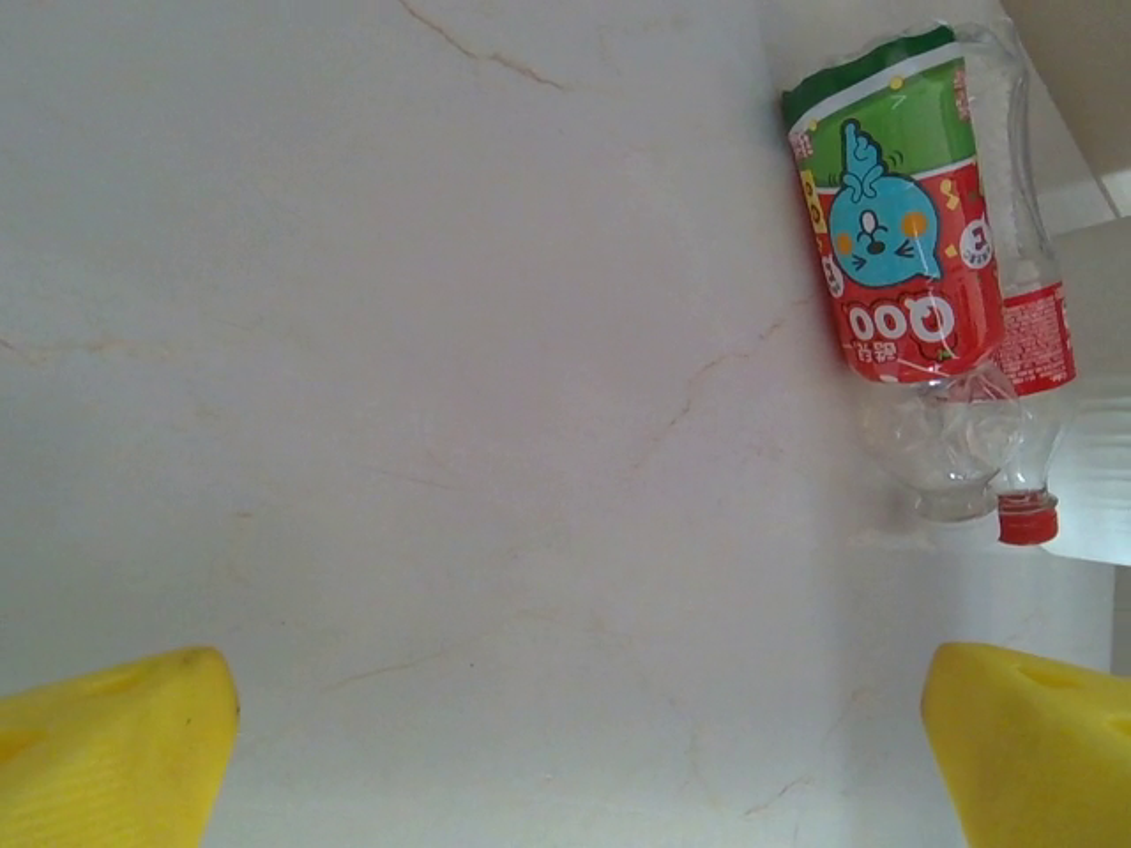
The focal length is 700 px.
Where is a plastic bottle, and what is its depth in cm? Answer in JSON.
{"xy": [880, 133], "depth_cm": 23.9}
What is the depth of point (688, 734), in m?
0.230
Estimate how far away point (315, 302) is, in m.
0.156
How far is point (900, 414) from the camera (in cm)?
30.0
